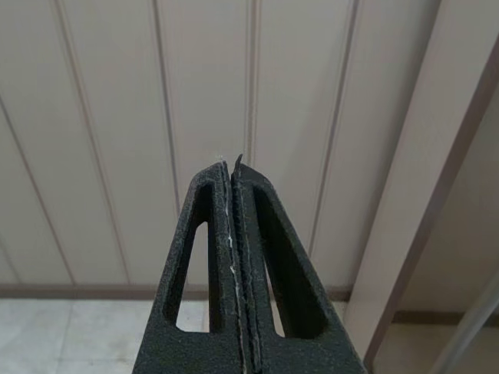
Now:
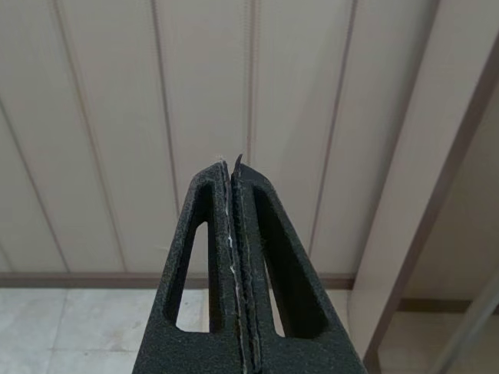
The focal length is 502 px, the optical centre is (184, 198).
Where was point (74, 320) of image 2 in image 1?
[80, 331]
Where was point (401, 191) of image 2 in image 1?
[395, 213]
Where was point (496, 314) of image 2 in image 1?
[488, 325]
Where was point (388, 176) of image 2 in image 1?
[383, 197]
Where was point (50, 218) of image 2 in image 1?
[57, 233]
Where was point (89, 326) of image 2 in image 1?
[94, 336]
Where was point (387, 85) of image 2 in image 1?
[381, 112]
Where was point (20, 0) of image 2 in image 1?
[32, 33]
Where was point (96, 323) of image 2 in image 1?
[101, 333]
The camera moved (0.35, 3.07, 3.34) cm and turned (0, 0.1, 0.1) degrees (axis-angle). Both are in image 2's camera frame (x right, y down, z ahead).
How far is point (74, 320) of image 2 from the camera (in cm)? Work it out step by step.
In image 1: (80, 331)
Lens distortion: small
Without the rotation = (80, 331) rotated by (0, -0.1, -0.1) degrees = (79, 331)
Disparity in y = 331 - 320 = 11 px
Pixels from centre = 331 - 198 = 133 px
Depth = (focal length * move down - pixels from centre * move ahead) / disparity = (502 * 3.07 - 133 * 3.34) / 11 = (1541.14 - 444.22) / 11 = 1096.92 / 11 = 99.7 cm
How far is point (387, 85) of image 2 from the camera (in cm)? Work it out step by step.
In image 1: (381, 112)
Lens distortion: small
Without the rotation = (381, 112) rotated by (0, -0.1, -0.1) degrees = (380, 112)
Disparity in y = 112 - 85 = 27 px
Pixels from centre = 112 - 198 = -86 px
Depth = (focal length * move down - pixels from centre * move ahead) / disparity = (502 * 3.07 - (-86) * 3.34) / 27 = (1541.14 - (-287.24)) / 27 = 1828.38 / 27 = 67.7 cm
